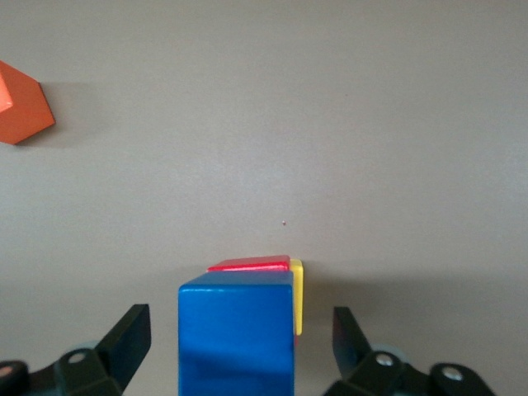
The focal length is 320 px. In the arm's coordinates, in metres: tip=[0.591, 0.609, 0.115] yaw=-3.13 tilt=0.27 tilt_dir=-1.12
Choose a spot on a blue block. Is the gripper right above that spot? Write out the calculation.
Blue block: at (235, 313)
Spot straight below the gripper: (245, 315)
Gap right in the image ≈ 0.000 m
Gap up in the image ≈ 0.007 m
Image right, in the arm's axes = (cos(yaw), sin(yaw)) = (cos(-3.13), sin(-3.13)) = (-1.000, -0.012)
Image up, in the arm's axes = (-sin(yaw), cos(yaw)) = (0.012, -1.000)
Move = gap right · image right + gap up · image up = 0.000 · (-1.000, -0.012) + 0.007 · (0.012, -1.000) = (0.000, -0.007) m
New position = tip + move = (0.591, 0.609) + (0.000, -0.007) = (0.591, 0.602) m
Distance to move = √(0.000² + (-0.007)²) = 0.007 m
Lined up (within 0.02 m)? 0.007 < 0.02, so yes
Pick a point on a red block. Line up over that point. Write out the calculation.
Red block: at (26, 115)
Spot straight below the gripper: (245, 315)
Gap right in the image ≈ -0.214 m
Gap up in the image ≈ 0.153 m
Image right, in the arm's axes = (cos(yaw), sin(yaw)) = (cos(-3.13), sin(-3.13)) = (-1.000, -0.012)
Image up, in the arm's axes = (-sin(yaw), cos(yaw)) = (0.012, -1.000)
Move = gap right · image right + gap up · image up = -0.214 · (-1.000, -0.012) + 0.153 · (0.012, -1.000) = (0.216, -0.150) m
New position = tip + move = (0.591, 0.609) + (0.216, -0.150) = (0.807, 0.459) m
Distance to move = √(0.216² + (-0.150)²) = 0.263 m
Lined up to begin with (within 0.02 m)? 0.263 ≥ 0.02, so no
